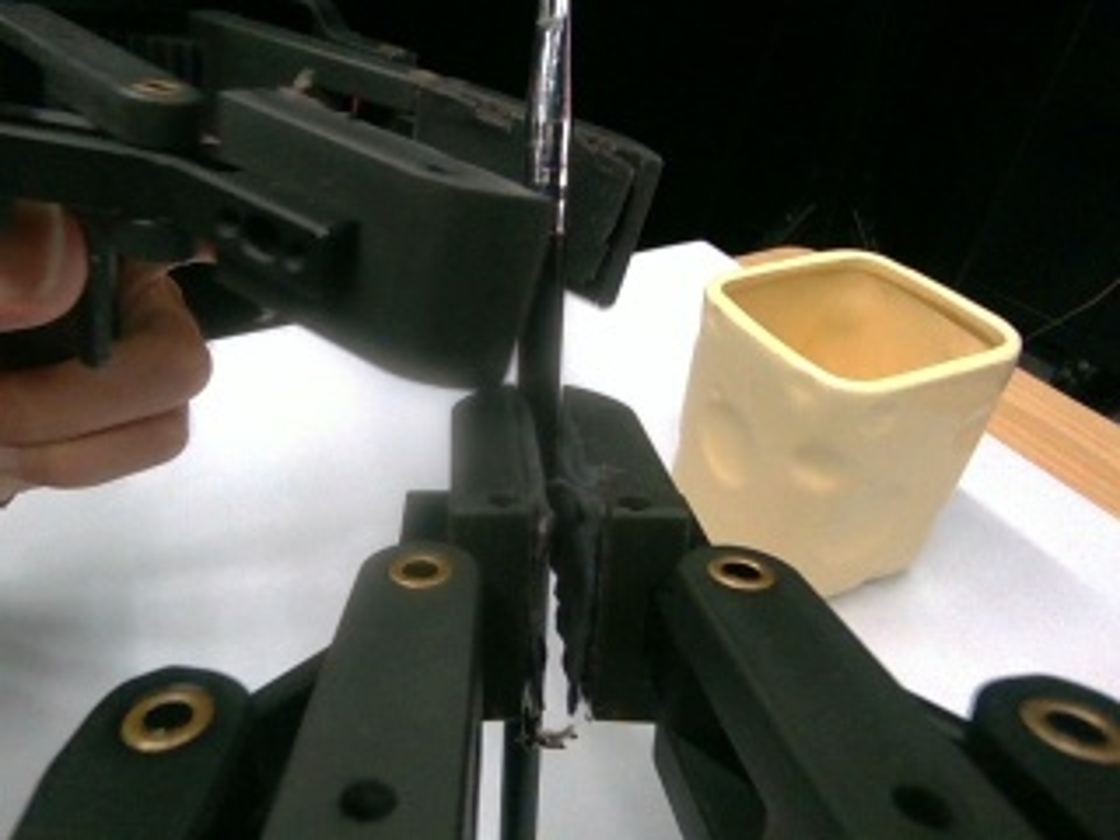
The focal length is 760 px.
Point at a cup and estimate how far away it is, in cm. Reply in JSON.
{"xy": [841, 411], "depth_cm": 23.2}
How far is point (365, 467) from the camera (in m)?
0.372
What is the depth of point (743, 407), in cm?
26.5
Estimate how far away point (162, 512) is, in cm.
35.2
